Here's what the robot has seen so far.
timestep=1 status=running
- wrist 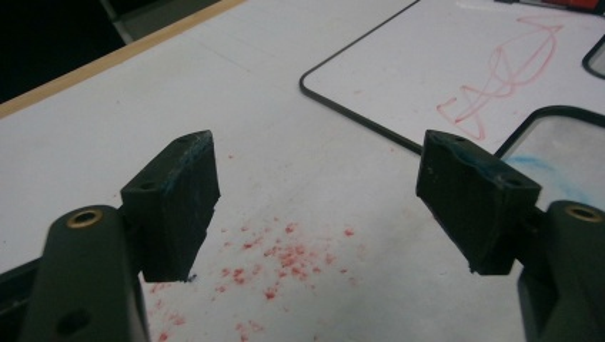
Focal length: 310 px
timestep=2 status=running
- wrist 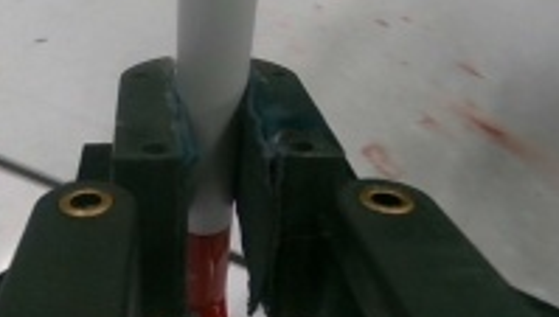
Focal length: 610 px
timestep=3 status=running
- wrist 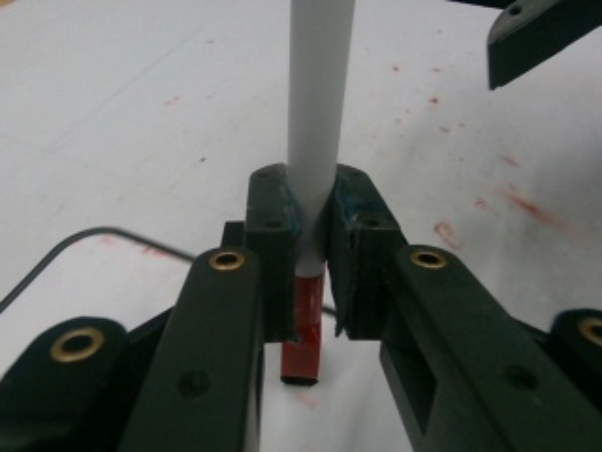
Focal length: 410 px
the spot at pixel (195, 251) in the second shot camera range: 10.3 cm
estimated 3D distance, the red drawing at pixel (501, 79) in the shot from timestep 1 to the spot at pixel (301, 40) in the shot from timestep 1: 18.1 cm
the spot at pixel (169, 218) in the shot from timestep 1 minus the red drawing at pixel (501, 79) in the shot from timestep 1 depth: -14.1 cm
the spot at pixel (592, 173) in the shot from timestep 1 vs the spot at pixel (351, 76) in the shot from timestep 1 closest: the spot at pixel (592, 173) in the shot from timestep 1
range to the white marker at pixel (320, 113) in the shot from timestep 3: 8.3 cm
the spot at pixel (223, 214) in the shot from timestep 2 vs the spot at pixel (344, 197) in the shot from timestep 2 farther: the spot at pixel (223, 214) in the shot from timestep 2
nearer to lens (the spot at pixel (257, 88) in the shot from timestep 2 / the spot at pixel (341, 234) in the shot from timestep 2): the spot at pixel (341, 234) in the shot from timestep 2
